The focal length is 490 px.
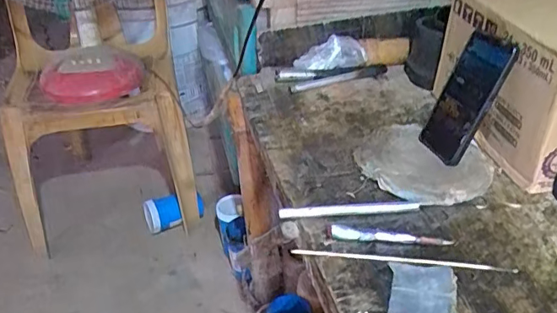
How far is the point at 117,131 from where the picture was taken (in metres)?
1.494

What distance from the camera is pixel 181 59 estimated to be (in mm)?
1611

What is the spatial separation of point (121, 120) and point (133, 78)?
0.443ft

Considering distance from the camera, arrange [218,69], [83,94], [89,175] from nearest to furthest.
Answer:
[83,94] < [218,69] < [89,175]

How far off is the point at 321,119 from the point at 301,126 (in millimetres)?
35

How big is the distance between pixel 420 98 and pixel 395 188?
0.831 ft

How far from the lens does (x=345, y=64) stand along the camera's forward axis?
2.831ft

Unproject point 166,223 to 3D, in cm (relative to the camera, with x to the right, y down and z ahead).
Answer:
(-29.7, 17.7, 131.8)

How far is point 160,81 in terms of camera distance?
1.123 metres

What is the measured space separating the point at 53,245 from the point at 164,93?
1.679ft

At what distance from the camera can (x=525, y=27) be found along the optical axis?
22.12 inches

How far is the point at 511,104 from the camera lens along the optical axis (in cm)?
59.8

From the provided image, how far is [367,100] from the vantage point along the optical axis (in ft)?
2.604

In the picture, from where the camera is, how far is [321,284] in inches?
19.96

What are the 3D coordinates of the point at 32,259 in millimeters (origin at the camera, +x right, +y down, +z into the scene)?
(-604, 253, 1223)

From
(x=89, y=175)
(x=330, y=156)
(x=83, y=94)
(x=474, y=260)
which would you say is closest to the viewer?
(x=474, y=260)

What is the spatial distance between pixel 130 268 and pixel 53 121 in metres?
0.406

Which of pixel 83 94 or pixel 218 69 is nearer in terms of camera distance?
pixel 83 94

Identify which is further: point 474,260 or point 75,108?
point 75,108

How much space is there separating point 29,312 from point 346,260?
0.900 m

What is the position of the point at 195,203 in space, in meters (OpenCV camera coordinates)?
(-0.220, 0.125, 1.310)

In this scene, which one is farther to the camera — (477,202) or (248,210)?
(248,210)

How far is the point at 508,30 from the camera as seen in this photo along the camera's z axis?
58.3 cm
